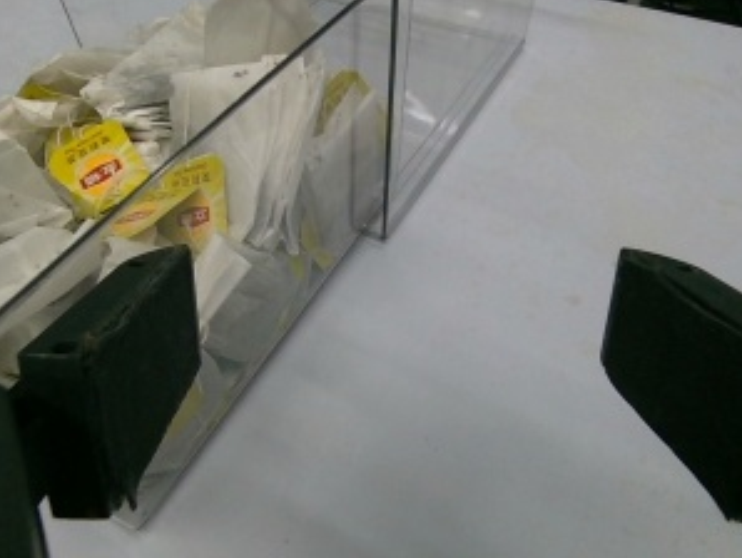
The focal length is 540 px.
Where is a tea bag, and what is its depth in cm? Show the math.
Position in the image: (260, 21)
Endpoints: (205, 23), (314, 23)
Apparent size = 314 − 205 = 109 px
Actual size ≈ 3.7 cm
Depth = focal length × actual size ÷ apparent size = 540 × 3.7 ÷ 109 = 18.3 cm
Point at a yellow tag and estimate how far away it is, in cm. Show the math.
Position in the image: (95, 165)
Endpoints: (63, 183), (128, 142)
Apparent size = √((128 − 63)² + (183 − 142)²) = 77 px
Actual size ≈ 2.6 cm
Depth = focal length × actual size ÷ apparent size = 540 × 2.6 ÷ 77 = 18.2 cm
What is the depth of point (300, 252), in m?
0.182
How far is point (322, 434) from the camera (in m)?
0.175
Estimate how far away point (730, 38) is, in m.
0.334
